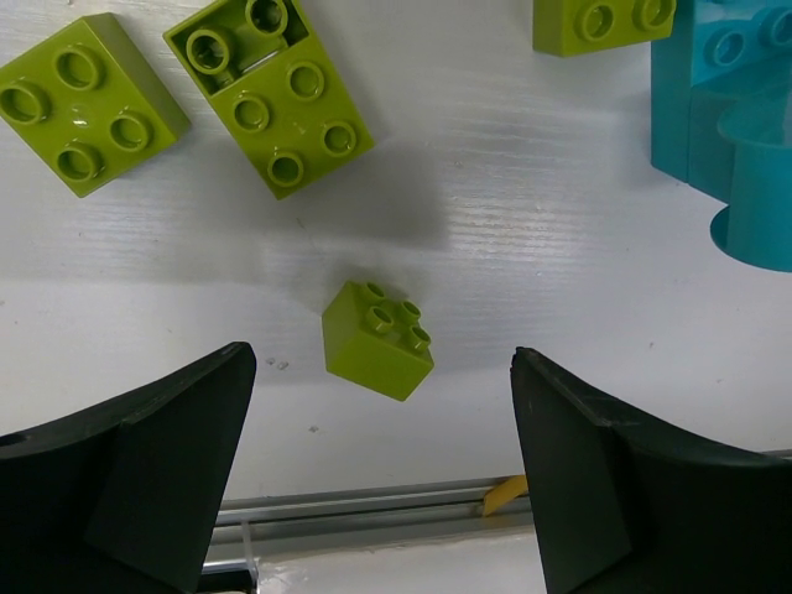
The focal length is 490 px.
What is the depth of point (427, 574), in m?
0.289
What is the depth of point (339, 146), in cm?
13.0
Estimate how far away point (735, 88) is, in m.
0.129
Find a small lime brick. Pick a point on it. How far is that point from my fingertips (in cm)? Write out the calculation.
Where the fingertips would meet: at (376, 356), depth ≈ 14.9 cm
Small lime brick: at (378, 343), depth ≈ 15.4 cm
Forward = object depth − fingertip depth = 15.4 − 14.9 = 0.5 cm
Right of the fingertips ≈ 0.0 cm
Down from the fingertips ≈ -0.3 cm
Total distance = √(forward² + right² + down²) = √(0.5² + 0.0² + (-0.3)²) = 0.6 cm
